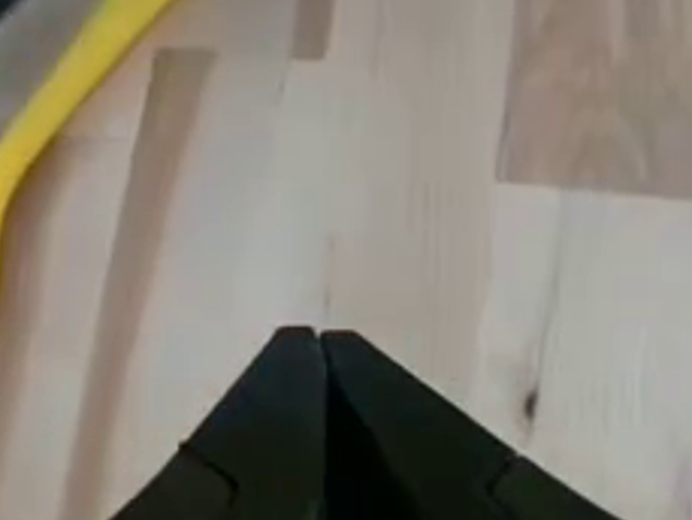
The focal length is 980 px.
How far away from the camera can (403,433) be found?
7.9 cm

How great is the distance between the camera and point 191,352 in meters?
0.227

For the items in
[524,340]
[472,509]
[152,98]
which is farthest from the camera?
[152,98]

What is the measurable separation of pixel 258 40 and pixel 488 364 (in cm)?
9.6

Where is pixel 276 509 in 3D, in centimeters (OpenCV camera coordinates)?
(-0.5, 1.7, 6.7)

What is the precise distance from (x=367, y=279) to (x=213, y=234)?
0.126 ft

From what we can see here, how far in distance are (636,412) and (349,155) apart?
0.276 ft

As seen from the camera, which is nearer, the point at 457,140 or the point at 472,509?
the point at 472,509

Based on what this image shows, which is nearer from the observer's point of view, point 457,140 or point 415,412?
point 415,412

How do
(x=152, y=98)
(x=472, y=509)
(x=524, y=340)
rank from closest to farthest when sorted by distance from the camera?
1. (x=472, y=509)
2. (x=524, y=340)
3. (x=152, y=98)

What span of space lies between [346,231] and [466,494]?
0.163 meters

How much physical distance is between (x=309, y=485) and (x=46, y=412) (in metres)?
0.172

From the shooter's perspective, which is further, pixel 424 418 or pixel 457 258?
pixel 457 258

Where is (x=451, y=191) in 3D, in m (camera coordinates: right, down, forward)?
(0.024, -0.016, 0.230)

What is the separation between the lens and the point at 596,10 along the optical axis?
0.237m

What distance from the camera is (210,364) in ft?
0.743

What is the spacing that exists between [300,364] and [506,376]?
133 mm

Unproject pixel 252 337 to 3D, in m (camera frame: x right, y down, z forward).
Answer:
(-0.022, 0.018, 0.227)

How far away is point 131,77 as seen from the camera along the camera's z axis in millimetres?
245

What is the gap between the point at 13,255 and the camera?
0.237 metres

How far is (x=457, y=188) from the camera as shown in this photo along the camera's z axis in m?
0.231

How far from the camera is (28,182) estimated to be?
24.1 cm

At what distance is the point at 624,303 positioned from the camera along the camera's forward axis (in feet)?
0.725
